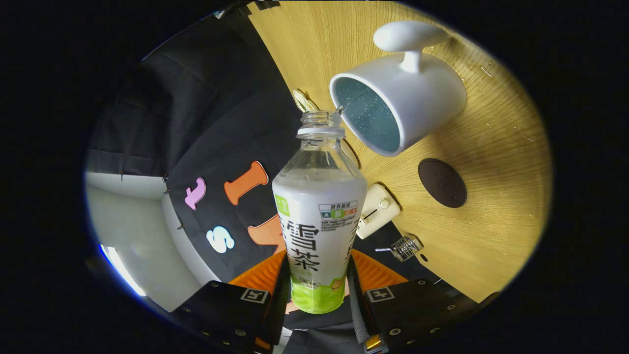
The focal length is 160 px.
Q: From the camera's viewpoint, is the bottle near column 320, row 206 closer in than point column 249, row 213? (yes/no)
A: Yes
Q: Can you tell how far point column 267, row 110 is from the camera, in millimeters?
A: Approx. 871 mm
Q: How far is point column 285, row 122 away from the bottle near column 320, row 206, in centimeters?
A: Approx. 89.2 cm
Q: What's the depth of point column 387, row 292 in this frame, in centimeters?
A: Approx. 6.3 cm
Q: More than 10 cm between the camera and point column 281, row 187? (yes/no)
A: No
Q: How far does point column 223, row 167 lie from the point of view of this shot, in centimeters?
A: Approx. 88.9 cm
